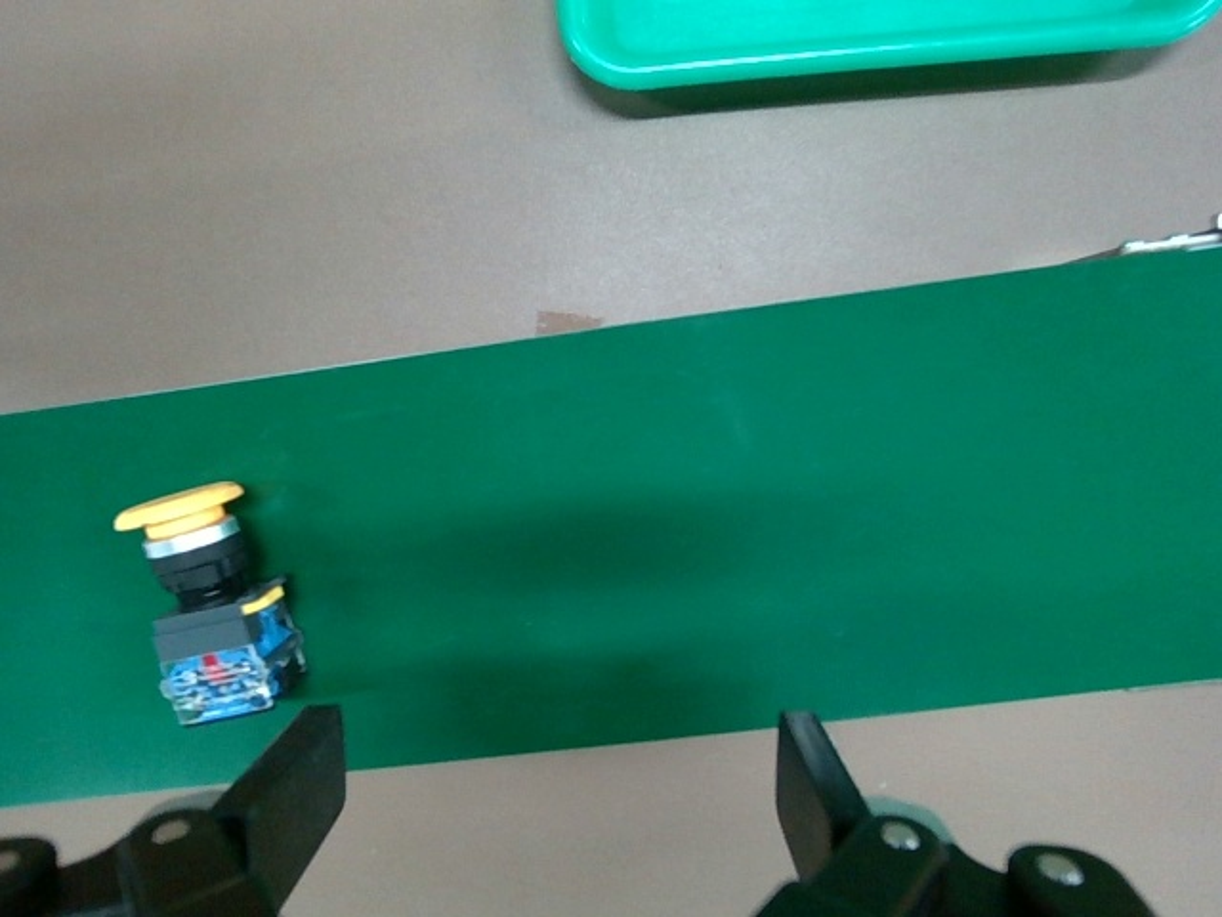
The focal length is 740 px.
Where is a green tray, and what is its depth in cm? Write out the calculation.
Location: (631, 42)
Edges: (566, 44), (1158, 44)
Apparent size = 1158 − 566 = 592 px
Physical size ≈ 22.3 cm
Depth = focal length × physical size / apparent size = 740 × 22.3 / 592 = 27.9 cm
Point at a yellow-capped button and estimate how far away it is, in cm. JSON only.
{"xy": [188, 511], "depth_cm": 24.9}
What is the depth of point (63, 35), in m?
0.319
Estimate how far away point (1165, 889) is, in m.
0.338
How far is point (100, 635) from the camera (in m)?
0.271
